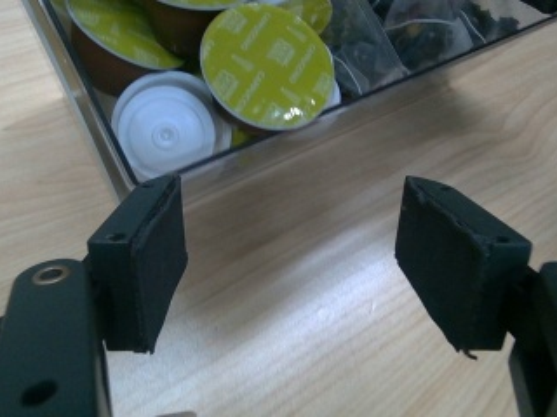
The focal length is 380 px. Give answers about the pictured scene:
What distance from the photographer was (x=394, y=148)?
0.254m

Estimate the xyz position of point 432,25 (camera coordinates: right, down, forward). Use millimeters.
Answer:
(79, -95, 196)

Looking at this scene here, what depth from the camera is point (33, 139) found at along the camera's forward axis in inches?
9.19

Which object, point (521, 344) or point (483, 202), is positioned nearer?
point (521, 344)

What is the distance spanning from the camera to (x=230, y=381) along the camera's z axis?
0.164 metres

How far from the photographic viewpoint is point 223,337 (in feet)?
0.571

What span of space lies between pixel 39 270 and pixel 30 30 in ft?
1.056

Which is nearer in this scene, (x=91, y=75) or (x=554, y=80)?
(x=91, y=75)

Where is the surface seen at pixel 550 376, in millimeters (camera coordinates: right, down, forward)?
(45, 28, 63)

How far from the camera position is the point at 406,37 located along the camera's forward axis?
19.8 cm

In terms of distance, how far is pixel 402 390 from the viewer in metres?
0.168

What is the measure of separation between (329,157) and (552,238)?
0.138m

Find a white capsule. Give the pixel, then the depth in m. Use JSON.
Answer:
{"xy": [164, 131], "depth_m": 0.141}

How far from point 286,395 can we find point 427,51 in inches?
7.30

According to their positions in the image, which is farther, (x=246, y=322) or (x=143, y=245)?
(x=246, y=322)

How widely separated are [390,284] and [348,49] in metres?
0.128

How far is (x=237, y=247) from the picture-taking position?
20.1cm

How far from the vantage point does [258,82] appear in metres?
0.141
